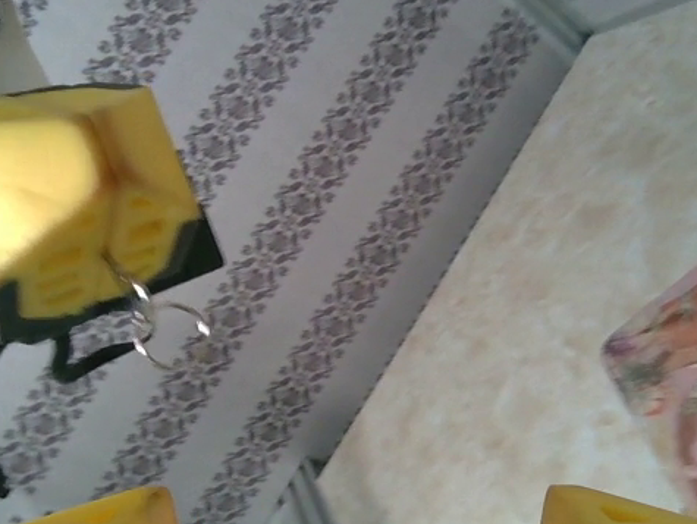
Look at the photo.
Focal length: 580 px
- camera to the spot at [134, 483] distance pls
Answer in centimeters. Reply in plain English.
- The distance from the camera to the spot at [134, 483] is 77.0 cm.
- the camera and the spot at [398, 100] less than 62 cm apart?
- nope
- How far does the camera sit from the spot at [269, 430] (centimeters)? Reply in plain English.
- The spot at [269, 430] sits 81.4 cm from the camera.
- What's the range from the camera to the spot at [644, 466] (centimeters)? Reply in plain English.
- Looking through the camera, the spot at [644, 466] is about 37.5 cm away.
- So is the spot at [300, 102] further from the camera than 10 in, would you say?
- yep
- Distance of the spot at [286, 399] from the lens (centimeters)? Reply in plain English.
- From the viewpoint of this photo, the spot at [286, 399] is 81.6 cm away.
